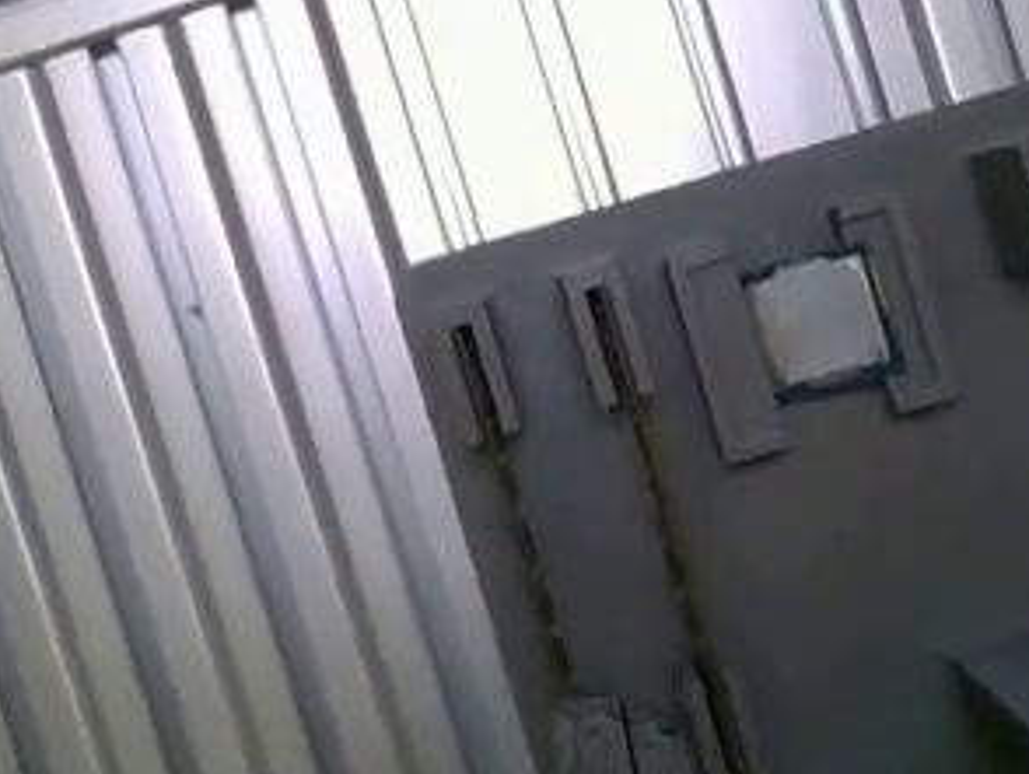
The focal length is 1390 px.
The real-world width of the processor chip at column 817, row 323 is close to 3.2 centimeters.
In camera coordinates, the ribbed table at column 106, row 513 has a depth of 38.5 centimeters.
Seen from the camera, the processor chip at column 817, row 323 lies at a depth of 36.8 centimeters.
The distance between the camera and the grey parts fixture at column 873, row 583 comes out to 37.7 centimeters.
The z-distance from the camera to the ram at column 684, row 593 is 37.5 centimeters.
